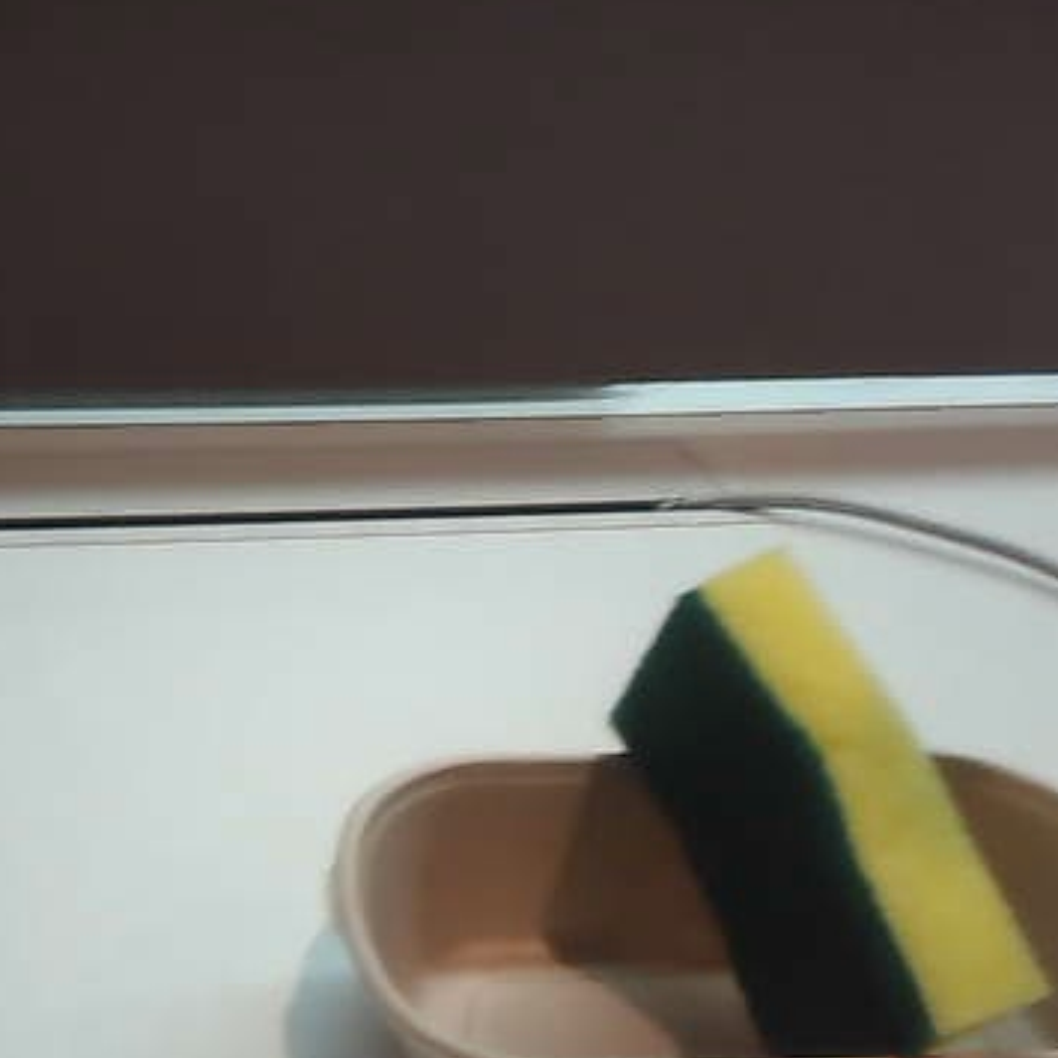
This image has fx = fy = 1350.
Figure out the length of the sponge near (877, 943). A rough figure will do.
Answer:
roughly 10 cm
